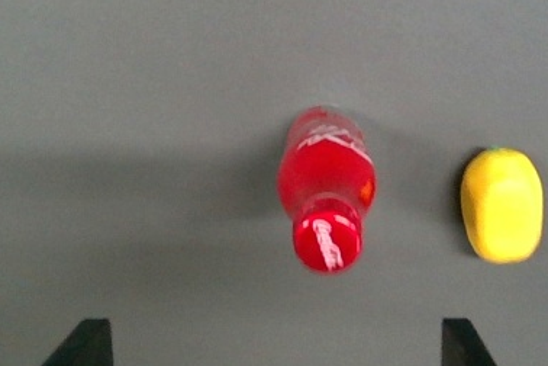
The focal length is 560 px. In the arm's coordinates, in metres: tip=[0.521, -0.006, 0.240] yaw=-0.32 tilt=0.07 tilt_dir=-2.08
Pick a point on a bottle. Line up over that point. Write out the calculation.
Bottle: at (325, 183)
Spot straight below the gripper: (289, 200)
Offset right in the picture: about 0.017 m
Offset up in the picture: about 0.009 m
Picture right, in the arm's axes = (cos(yaw), sin(yaw)) = (cos(-0.32), sin(-0.32)) = (0.949, -0.315)
Picture up, in the arm's axes = (-sin(yaw), cos(yaw)) = (0.315, 0.949)
Move = offset right * picture right + offset up * picture up = 0.017 * (0.949, -0.315) + 0.009 * (0.315, 0.949) = (0.019, 0.003) m
Goal = tip + move = (0.521, -0.006) + (0.019, 0.003) = (0.540, -0.003) m
Distance to move = sqrt(0.019^2 + 0.003^2) = 0.019 m
Already lined up (within 0.02 m)? 0.019 < 0.02, so yes
